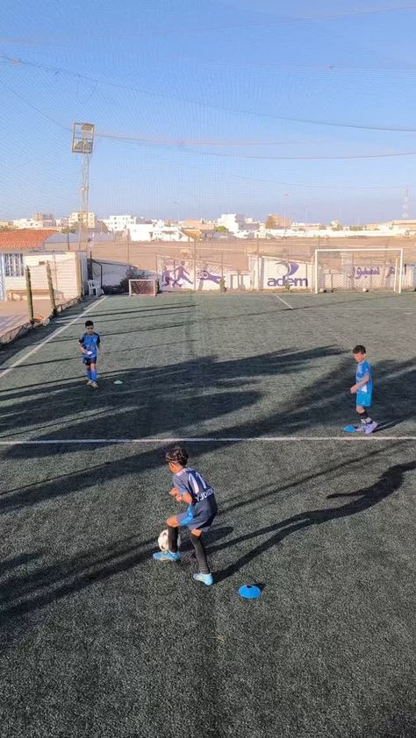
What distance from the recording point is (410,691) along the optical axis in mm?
4449

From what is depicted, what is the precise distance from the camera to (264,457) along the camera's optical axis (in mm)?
9625

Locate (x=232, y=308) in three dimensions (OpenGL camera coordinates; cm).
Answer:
(137, 340, -3150)

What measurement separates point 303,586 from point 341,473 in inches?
129

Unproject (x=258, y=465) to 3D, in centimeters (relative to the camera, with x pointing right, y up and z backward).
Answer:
(84, -161, -927)

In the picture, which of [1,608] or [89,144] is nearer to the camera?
[1,608]

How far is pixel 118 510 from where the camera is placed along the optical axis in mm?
7676

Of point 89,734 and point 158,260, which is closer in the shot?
point 89,734

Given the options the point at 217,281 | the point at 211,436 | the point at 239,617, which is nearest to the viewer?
the point at 239,617

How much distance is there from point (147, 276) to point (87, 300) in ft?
26.0

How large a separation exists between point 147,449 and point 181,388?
14.8 feet

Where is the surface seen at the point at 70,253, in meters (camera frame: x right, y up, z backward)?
(-9.87, 8.30, -40.03)

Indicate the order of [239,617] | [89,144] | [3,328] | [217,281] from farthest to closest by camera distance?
[89,144] → [217,281] → [3,328] → [239,617]

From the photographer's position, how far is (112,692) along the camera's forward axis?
14.6ft

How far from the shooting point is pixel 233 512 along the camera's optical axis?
758cm

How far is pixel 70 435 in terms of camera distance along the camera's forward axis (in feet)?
35.9

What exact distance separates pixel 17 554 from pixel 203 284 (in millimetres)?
37906

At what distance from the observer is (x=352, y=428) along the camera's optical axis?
10969mm

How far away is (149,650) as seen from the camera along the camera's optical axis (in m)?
4.94

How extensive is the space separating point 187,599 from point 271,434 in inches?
216

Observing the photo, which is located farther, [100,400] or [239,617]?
[100,400]

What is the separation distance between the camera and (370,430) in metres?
10.8

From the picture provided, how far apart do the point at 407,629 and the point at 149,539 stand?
3.12 m
